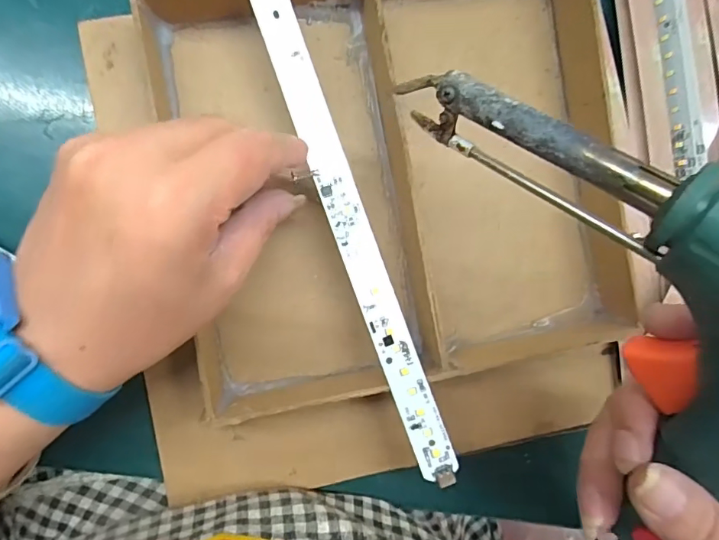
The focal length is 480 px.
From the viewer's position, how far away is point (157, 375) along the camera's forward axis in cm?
24.5

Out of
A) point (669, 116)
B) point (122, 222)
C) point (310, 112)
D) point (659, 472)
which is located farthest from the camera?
point (669, 116)

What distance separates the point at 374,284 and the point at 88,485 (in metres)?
0.191

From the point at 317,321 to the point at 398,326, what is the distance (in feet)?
0.163

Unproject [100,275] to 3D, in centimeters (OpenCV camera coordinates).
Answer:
(-8.0, 0.2, 14.5)

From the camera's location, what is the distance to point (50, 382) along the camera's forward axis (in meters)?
0.158

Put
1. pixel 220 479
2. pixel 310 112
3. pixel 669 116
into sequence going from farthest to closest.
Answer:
pixel 669 116 → pixel 220 479 → pixel 310 112

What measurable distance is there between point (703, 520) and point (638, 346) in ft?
0.179

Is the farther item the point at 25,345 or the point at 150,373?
the point at 150,373

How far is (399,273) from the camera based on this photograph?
264mm

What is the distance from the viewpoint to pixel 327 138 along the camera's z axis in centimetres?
22.5

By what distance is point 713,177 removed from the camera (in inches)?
5.26

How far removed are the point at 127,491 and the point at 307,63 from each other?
24.0cm

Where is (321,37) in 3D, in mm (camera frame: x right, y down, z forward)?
(-21, -125, 255)

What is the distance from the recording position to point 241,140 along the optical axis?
164mm

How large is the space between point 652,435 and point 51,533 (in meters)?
0.286

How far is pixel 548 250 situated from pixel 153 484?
253mm

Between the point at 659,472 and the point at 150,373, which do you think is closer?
the point at 659,472

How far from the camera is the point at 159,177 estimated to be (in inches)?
5.58

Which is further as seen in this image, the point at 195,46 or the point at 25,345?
the point at 195,46

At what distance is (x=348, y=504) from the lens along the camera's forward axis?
24.5 centimetres

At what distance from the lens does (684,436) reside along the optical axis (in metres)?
0.166

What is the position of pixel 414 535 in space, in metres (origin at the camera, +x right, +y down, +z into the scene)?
(0.026, 0.130, 0.243)
